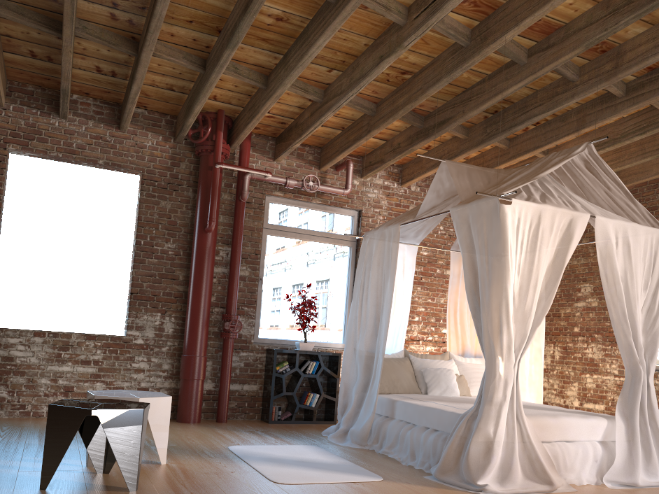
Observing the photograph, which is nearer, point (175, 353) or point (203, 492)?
point (203, 492)

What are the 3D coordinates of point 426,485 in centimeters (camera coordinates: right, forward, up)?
(68, 417, -167)

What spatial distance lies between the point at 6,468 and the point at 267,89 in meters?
3.87

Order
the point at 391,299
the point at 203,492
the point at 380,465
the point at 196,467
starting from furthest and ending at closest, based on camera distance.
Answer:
the point at 391,299 → the point at 380,465 → the point at 196,467 → the point at 203,492

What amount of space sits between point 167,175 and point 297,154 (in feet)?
5.23

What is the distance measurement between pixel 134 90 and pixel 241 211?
5.76ft

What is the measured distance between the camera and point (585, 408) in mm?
7802

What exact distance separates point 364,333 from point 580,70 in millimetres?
3083

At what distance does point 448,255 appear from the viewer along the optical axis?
8.45 metres

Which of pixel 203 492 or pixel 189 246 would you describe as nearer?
pixel 203 492

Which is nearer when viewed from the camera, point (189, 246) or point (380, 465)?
point (380, 465)

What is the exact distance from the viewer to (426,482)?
4.29 meters

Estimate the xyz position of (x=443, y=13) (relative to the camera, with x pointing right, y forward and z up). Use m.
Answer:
(0.79, 4.43, 1.62)

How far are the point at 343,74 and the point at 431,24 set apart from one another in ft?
4.69

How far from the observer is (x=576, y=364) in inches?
317

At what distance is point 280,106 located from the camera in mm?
6717

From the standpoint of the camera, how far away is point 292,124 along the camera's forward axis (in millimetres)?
7111

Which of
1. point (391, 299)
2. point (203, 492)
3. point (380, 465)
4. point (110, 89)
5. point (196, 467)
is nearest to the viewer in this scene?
point (203, 492)

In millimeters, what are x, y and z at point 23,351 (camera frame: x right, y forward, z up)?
(-3074, 6257, -1056)

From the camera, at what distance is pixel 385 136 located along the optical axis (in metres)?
7.37

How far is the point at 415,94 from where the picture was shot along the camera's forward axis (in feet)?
19.0

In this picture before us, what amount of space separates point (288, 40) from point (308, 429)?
393 centimetres

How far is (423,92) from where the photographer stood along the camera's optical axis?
5.65 meters
